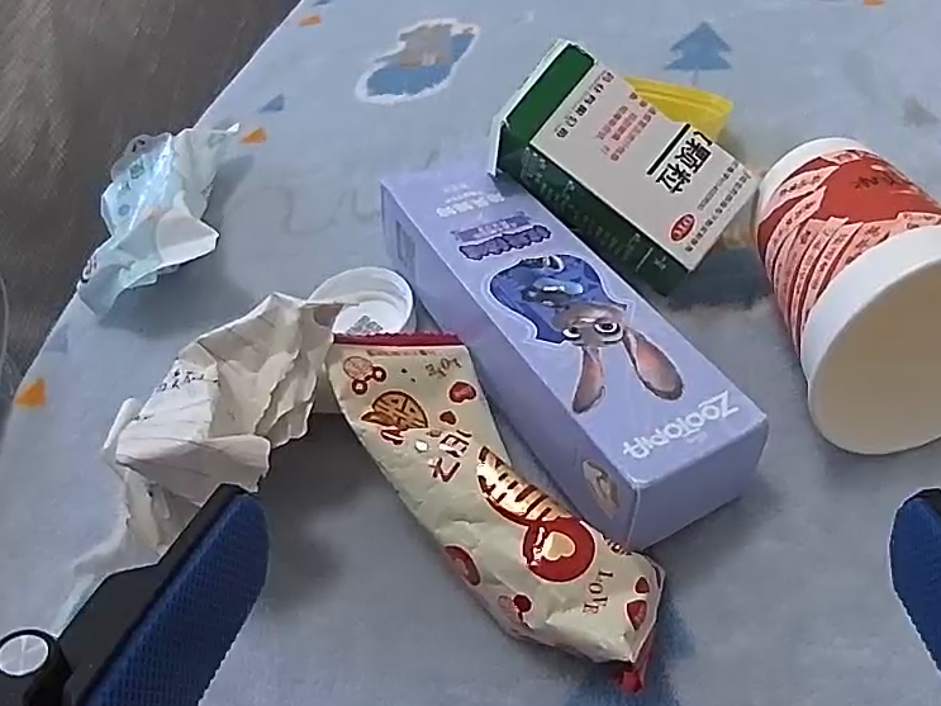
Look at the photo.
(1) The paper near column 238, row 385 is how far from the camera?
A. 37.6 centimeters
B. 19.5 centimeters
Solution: B. 19.5 centimeters
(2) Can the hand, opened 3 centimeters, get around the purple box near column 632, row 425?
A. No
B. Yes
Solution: A. No
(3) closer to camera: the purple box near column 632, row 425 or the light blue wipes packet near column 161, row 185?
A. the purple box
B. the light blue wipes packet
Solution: A. the purple box
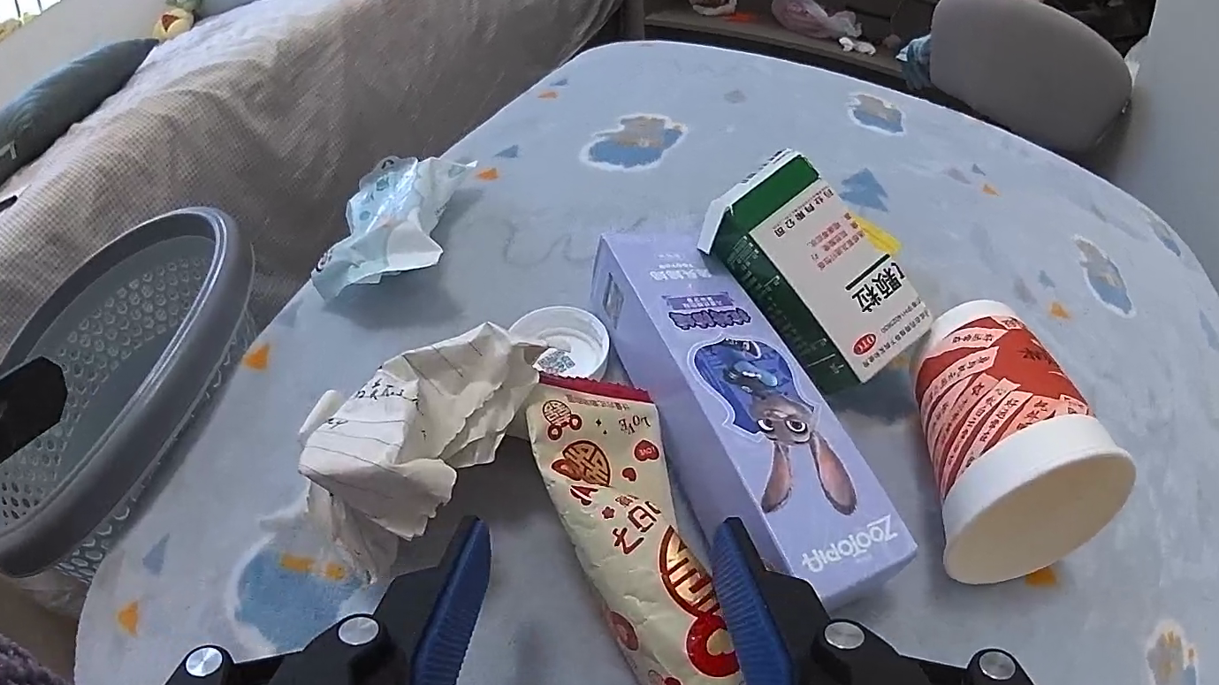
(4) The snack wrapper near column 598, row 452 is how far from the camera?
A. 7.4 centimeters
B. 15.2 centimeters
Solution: B. 15.2 centimeters
